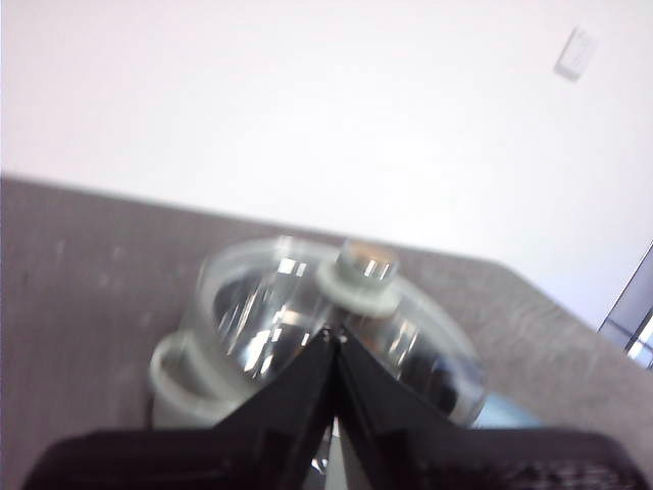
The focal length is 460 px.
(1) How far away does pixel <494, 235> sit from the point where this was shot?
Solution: From the lens, pixel <494, 235> is about 1205 mm away.
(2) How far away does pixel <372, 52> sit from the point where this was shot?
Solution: From the lens, pixel <372, 52> is about 837 mm away.
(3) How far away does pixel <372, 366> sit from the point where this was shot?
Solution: From the lens, pixel <372, 366> is about 102 mm away.
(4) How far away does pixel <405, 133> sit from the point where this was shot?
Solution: From the lens, pixel <405, 133> is about 949 mm away.
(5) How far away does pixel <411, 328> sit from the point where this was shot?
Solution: From the lens, pixel <411, 328> is about 441 mm away.
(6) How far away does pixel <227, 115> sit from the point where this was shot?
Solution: From the lens, pixel <227, 115> is about 785 mm away.
